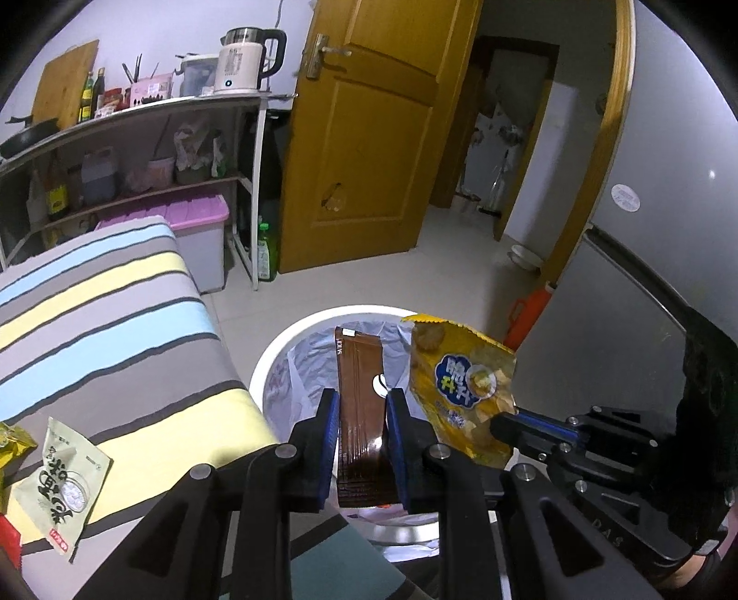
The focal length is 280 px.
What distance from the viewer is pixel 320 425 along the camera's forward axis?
0.304ft

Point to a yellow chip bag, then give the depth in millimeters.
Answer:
[461,393], 161 millimeters

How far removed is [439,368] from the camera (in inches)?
6.70

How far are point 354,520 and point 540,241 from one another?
8.099ft

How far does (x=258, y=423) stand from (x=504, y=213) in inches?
101.03

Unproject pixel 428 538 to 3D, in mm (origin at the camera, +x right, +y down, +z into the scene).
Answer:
(40, 139, 141)

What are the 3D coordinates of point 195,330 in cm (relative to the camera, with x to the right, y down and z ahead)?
(-12.8, 0.6, 18.6)

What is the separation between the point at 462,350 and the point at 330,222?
1.096 meters

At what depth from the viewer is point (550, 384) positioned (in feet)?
1.722

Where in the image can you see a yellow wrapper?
[14,446]

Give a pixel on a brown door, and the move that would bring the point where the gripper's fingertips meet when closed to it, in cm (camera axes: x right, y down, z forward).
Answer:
(369, 138), offset (1.4, -77.7, 83.8)

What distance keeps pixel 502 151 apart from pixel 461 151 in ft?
3.049

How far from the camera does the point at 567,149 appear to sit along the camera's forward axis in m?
1.441

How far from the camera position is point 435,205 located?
260.0cm

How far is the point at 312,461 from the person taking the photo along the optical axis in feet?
0.254

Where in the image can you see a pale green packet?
[60,480]

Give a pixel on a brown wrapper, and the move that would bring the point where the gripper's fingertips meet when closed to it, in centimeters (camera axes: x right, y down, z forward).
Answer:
(360, 393), offset (-0.2, -0.4, -0.8)

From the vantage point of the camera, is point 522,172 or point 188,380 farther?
point 522,172

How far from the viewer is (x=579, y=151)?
137.3 cm

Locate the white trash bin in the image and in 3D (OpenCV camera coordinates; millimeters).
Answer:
[276, 351], at (-79, 26, 244)

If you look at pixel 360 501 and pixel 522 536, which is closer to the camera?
pixel 522 536

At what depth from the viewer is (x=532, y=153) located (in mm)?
1680
